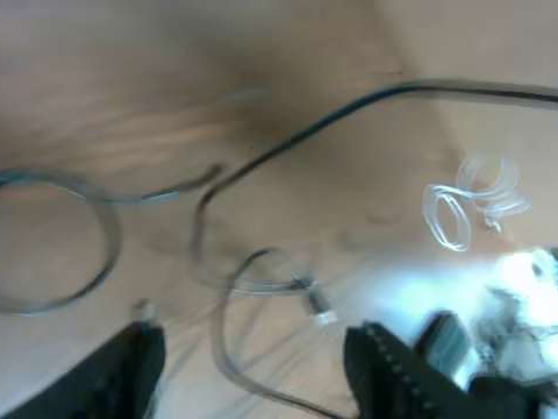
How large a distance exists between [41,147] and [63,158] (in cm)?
2.0

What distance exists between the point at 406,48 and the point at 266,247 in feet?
2.09

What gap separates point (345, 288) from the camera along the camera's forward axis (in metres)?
0.51

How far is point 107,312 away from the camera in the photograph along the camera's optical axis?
321 mm

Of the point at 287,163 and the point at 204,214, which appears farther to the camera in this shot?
the point at 287,163

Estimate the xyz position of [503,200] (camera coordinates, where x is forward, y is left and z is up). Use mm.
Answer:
(839, -483, 19)

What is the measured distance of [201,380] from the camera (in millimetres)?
354

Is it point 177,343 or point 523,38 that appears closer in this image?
point 177,343

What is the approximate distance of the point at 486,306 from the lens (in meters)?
0.71

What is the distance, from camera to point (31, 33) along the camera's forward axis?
0.35 meters

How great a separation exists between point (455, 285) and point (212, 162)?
1.608ft

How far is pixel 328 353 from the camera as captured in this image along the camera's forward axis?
458 mm

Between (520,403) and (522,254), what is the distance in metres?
0.58

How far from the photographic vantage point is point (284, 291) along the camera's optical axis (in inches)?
17.52

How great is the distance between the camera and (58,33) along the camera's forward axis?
36.9 centimetres

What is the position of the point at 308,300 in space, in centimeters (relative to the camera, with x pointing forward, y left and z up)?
(46.3, -3.5, -11.1)

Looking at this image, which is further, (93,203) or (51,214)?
(93,203)

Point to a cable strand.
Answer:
(221, 359)
